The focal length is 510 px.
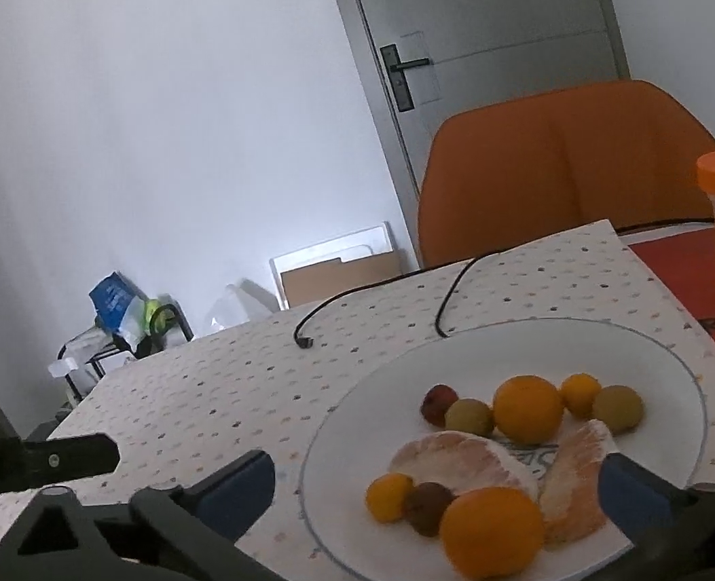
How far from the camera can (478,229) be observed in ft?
2.251

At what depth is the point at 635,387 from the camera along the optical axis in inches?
9.43

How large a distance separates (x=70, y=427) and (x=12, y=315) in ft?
7.165

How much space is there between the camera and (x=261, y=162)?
5.798 ft

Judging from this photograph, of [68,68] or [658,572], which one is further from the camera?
[68,68]

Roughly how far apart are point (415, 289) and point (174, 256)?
1.626m

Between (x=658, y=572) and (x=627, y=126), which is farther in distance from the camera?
(x=627, y=126)

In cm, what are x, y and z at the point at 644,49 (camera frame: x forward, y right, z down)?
(124.7, 83.3, -76.7)

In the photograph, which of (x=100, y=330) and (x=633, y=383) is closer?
(x=633, y=383)

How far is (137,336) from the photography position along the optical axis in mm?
1880

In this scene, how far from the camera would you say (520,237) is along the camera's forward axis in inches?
27.03

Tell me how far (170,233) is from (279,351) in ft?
5.166

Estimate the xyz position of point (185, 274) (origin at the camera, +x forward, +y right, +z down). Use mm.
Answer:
(1973, -697, -73)

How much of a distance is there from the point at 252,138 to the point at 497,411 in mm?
1660

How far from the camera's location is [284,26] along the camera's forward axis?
1.575m

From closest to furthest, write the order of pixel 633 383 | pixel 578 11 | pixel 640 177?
pixel 633 383 → pixel 640 177 → pixel 578 11

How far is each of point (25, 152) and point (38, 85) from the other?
29.8 centimetres

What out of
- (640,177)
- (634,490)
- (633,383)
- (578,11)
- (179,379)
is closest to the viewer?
(634,490)

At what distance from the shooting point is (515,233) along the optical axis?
689 mm

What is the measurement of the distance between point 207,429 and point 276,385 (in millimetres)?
74

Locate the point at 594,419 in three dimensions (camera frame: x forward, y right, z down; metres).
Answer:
(0.230, 0.118, 0.064)

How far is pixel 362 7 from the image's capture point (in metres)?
1.509

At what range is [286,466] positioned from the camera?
0.327 metres
